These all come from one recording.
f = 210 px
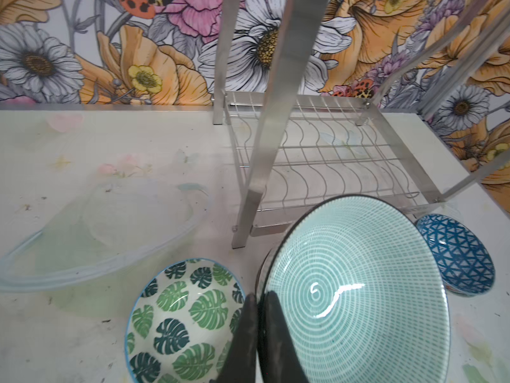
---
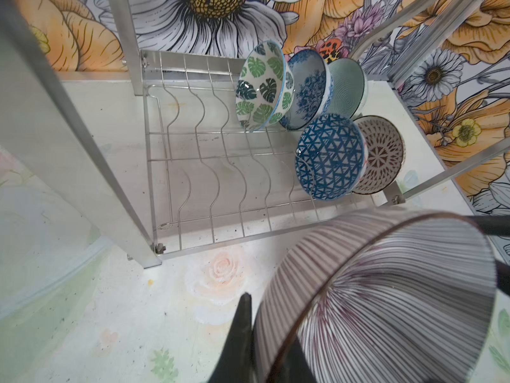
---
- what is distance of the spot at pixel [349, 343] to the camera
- 5in
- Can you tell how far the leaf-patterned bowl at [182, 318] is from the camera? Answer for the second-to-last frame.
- 11in
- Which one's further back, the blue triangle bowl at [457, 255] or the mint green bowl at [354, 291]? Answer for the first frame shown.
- the blue triangle bowl
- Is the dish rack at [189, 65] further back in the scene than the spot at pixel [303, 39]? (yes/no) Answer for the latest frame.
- no
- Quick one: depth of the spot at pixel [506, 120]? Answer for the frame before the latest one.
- 21in
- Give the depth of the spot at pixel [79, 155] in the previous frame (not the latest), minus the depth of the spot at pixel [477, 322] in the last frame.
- 11in
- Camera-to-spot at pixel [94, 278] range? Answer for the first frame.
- 11in
